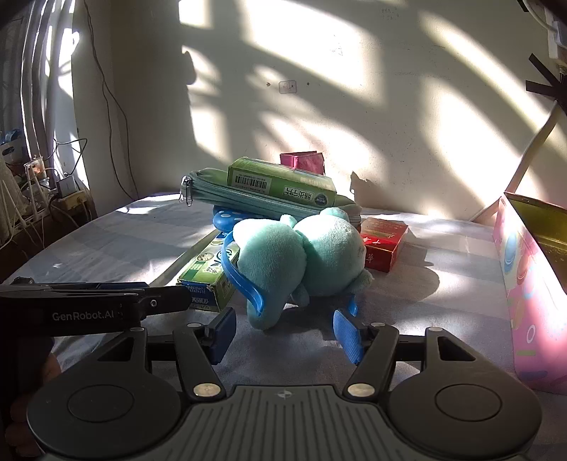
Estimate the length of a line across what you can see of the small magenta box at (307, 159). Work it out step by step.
Real size ≈ 7.3 cm
Endpoints: (280, 153), (324, 164)
Size in the image = √((324 − 280)² + (164 − 153)²) = 45 px
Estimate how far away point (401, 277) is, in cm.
24.5
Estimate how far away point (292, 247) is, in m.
0.190
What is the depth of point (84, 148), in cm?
55.3
